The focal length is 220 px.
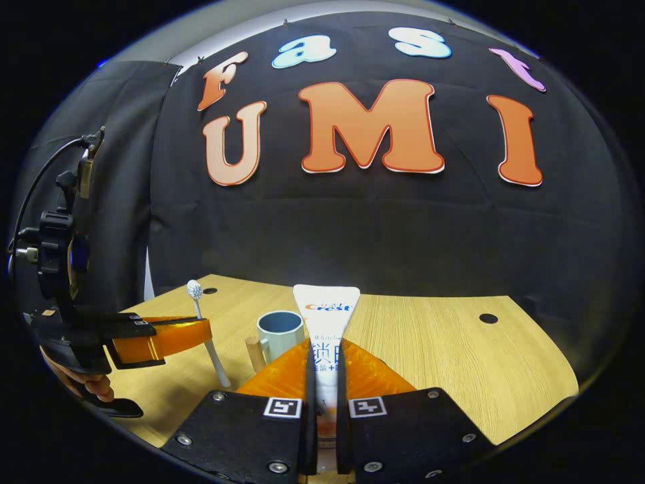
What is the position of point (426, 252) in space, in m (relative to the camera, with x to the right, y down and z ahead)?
(0.251, 0.027, 0.475)

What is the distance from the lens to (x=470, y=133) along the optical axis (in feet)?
1.12

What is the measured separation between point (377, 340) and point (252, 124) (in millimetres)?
703

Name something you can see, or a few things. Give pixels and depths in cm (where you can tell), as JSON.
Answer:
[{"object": "cup", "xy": [280, 333], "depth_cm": 25.5}, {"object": "toothbrush", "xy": [195, 290]}, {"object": "desktop", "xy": [468, 356], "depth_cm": 25.2}, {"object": "white toothpaste tube", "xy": [325, 316], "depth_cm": 15.1}]

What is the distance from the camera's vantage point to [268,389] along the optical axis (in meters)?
0.07

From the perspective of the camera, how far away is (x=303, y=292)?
17.6 centimetres

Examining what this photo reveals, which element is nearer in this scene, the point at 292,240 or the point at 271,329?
the point at 271,329

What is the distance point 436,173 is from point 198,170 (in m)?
0.75

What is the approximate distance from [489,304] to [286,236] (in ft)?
1.94

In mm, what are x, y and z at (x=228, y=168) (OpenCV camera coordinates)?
(-302, -269, 608)

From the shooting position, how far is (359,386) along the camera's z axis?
7.9 cm

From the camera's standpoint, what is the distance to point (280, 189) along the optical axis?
56.0cm

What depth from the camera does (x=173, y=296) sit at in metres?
0.53

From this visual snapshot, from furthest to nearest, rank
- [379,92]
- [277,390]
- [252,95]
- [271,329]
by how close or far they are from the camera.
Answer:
1. [252,95]
2. [379,92]
3. [271,329]
4. [277,390]

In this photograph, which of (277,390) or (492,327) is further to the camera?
(492,327)

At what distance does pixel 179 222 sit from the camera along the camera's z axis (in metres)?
0.70

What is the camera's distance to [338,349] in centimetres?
12.0

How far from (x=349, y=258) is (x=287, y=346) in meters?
0.33
